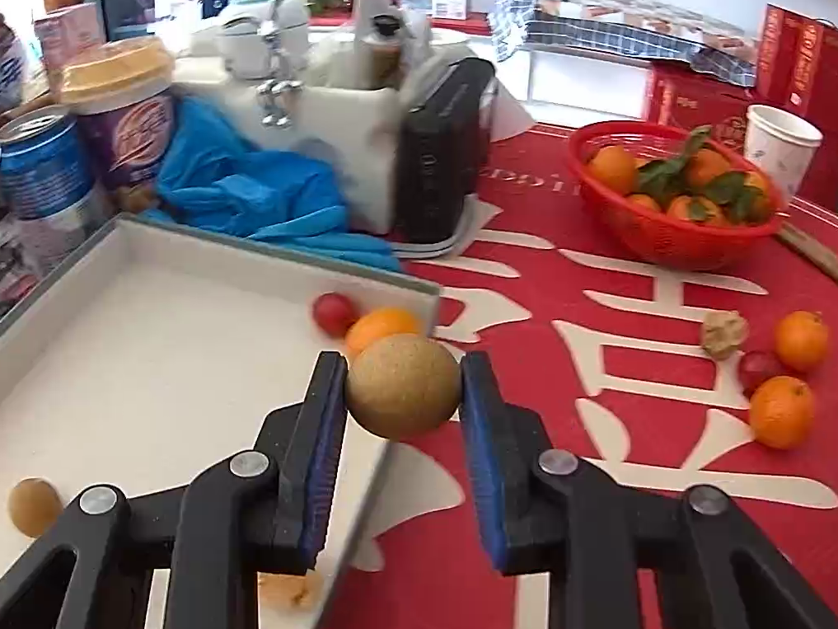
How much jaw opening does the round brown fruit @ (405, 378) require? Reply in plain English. Probably around 1.0 in.
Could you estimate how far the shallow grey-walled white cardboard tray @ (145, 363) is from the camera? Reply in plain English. Depth: 9.2 in.
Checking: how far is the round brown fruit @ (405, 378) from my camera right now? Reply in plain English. Roughly 4.3 in.
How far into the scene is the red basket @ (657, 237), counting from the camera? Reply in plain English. Somewhere near 11.1 in.
